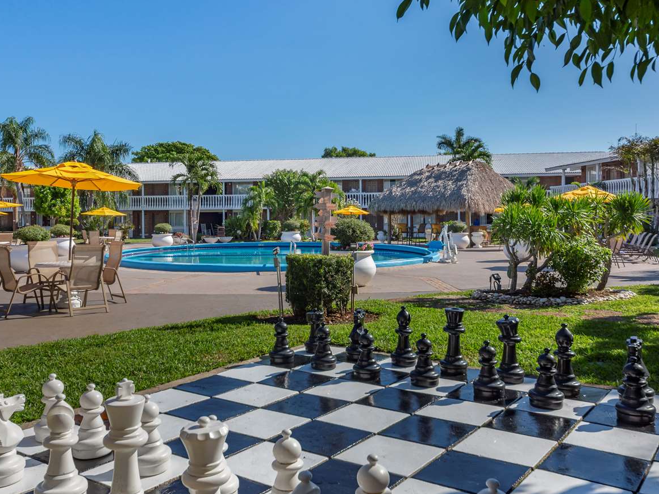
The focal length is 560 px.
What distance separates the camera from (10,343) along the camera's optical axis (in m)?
6.67

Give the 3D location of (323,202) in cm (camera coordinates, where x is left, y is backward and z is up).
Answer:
(10, -927, 74)

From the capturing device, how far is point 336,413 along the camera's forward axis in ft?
12.6

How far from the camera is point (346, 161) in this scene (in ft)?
156

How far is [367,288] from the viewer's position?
1243 cm

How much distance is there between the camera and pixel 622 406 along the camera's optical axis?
3.64 meters

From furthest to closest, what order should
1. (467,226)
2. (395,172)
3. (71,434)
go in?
(395,172), (467,226), (71,434)

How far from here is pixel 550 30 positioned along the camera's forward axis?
3532mm

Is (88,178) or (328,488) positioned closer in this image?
(328,488)

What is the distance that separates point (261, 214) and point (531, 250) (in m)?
25.0

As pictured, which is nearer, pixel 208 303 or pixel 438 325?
pixel 438 325

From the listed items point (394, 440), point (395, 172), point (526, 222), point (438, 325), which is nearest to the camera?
point (394, 440)

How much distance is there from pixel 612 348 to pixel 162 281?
10.4 meters

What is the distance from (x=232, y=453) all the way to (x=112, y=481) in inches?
30.4

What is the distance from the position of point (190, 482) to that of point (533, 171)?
150 ft

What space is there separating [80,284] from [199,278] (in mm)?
5441

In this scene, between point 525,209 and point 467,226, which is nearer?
point 525,209

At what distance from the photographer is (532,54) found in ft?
11.7

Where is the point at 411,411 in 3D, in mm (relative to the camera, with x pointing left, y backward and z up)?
(-557, -3850, -1122)

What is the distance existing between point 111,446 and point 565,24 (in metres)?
3.51

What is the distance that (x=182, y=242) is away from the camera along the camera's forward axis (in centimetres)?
3361

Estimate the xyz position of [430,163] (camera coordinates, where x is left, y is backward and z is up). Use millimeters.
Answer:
(-8474, -47053, 7026)

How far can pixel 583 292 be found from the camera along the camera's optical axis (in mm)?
10331
